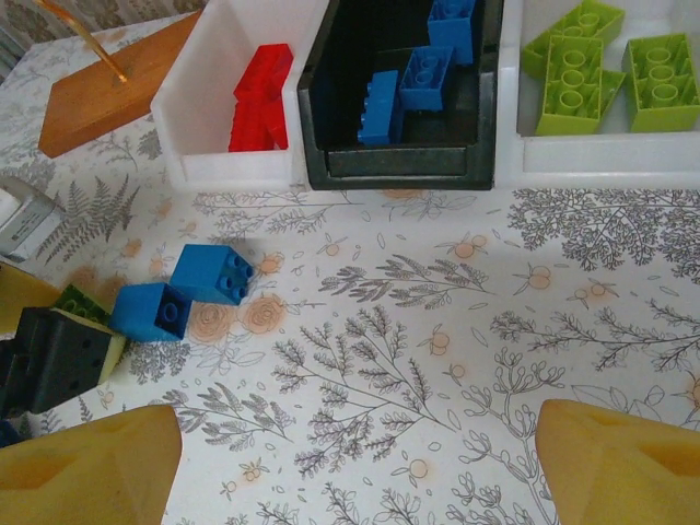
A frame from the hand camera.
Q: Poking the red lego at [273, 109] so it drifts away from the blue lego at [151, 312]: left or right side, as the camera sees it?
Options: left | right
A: left
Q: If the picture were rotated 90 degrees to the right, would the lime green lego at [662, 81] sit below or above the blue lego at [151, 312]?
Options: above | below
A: below
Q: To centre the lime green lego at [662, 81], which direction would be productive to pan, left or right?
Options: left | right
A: right
